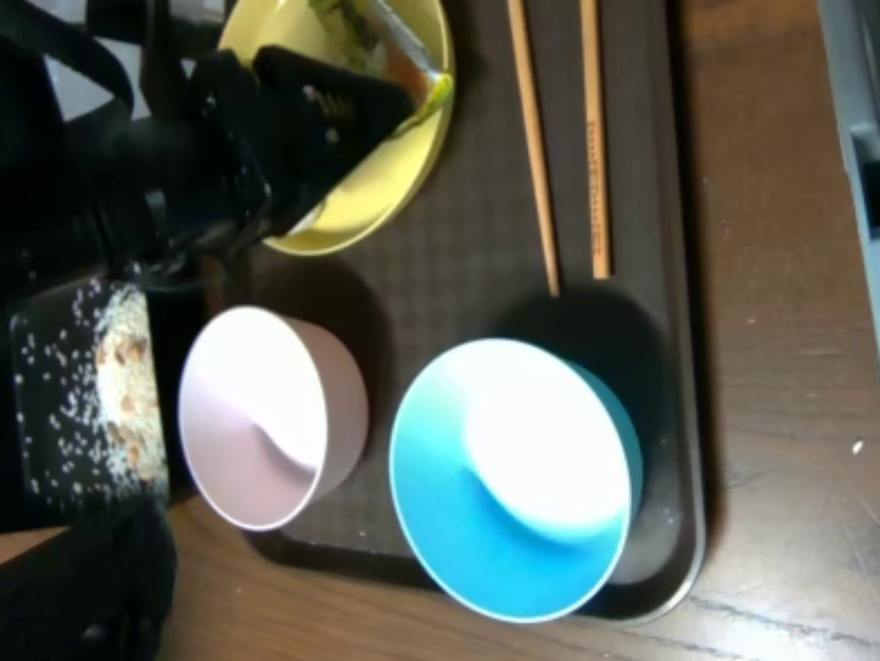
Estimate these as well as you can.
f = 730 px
If the gripper were to line up with the black tray at 437,287, would it shift left or right?
Left.
How big is the gap between the gripper tips and the light blue bowl at 516,460?
262 mm.
Approach-axis distance from fingertips to the black tray at 437,287, please.
275 mm.
